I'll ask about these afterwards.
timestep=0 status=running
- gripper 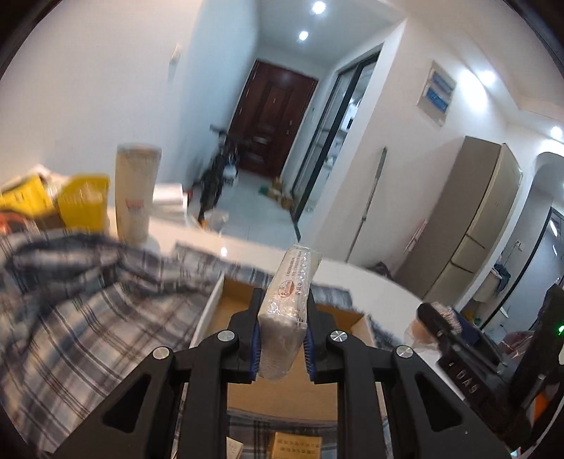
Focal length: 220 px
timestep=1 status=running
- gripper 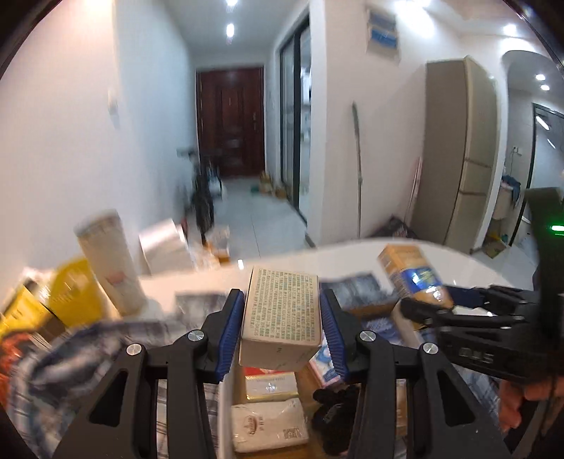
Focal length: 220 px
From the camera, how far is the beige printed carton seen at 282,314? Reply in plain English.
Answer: In camera coordinates, the beige printed carton seen at 282,314 has a depth of 10.8 centimetres.
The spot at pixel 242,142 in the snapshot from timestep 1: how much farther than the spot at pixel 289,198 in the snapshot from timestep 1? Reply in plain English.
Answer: The front-to-back separation from the spot at pixel 289,198 in the snapshot from timestep 1 back to the spot at pixel 242,142 in the snapshot from timestep 1 is 79.2 centimetres.
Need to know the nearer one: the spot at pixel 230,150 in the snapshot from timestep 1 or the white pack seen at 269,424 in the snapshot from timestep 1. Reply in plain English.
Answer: Measured from the camera, the closer of the spot at pixel 230,150 in the snapshot from timestep 1 and the white pack seen at 269,424 in the snapshot from timestep 1 is the white pack seen at 269,424 in the snapshot from timestep 1.
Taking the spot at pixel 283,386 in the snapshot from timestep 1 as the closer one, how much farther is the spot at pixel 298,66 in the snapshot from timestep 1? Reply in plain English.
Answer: Behind the spot at pixel 283,386 in the snapshot from timestep 1, at a greater camera distance, sits the spot at pixel 298,66 in the snapshot from timestep 1, by 159.2 centimetres.
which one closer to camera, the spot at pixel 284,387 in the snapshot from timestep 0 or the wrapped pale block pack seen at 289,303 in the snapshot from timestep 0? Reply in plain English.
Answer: Comparing the spot at pixel 284,387 in the snapshot from timestep 0 and the wrapped pale block pack seen at 289,303 in the snapshot from timestep 0, the smaller distance from the camera belongs to the wrapped pale block pack seen at 289,303 in the snapshot from timestep 0.
